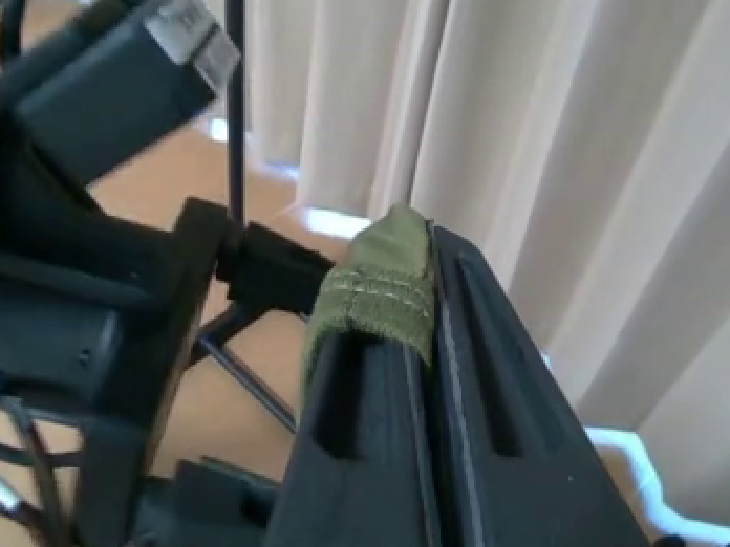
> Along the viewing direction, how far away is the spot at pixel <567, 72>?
78.8 cm
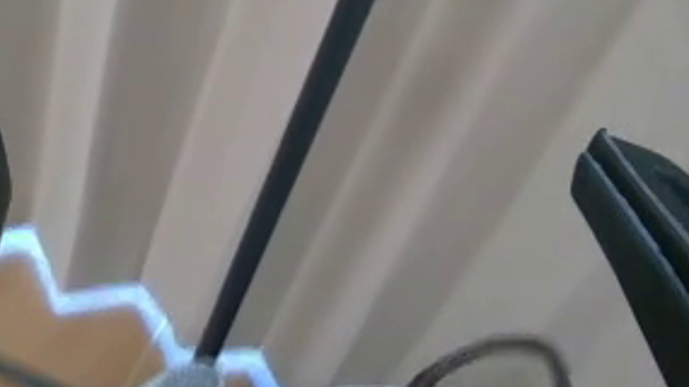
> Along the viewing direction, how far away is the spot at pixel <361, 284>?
101.6 cm
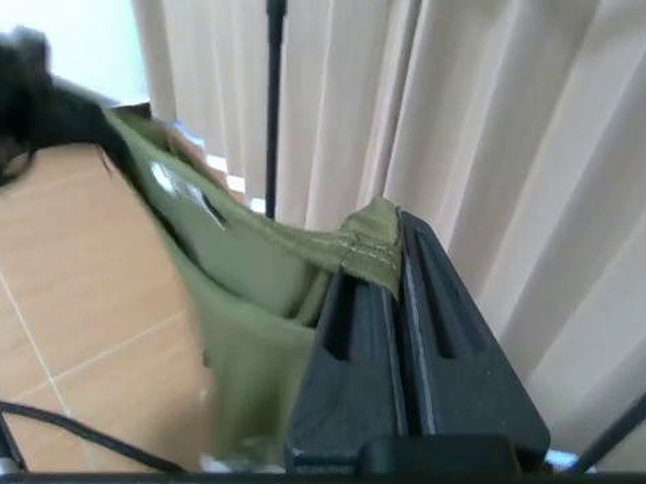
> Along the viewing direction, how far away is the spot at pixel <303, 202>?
132.8 cm
